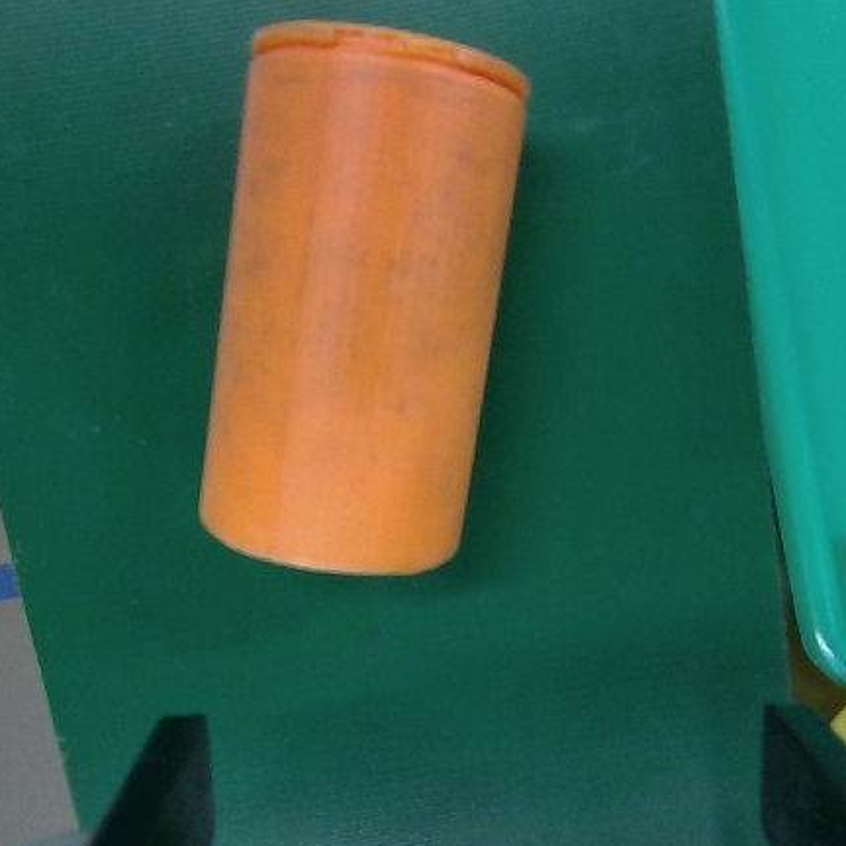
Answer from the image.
You point straight at the orange cylinder near (380, 143) after moving 2 cm left and 10 cm up.
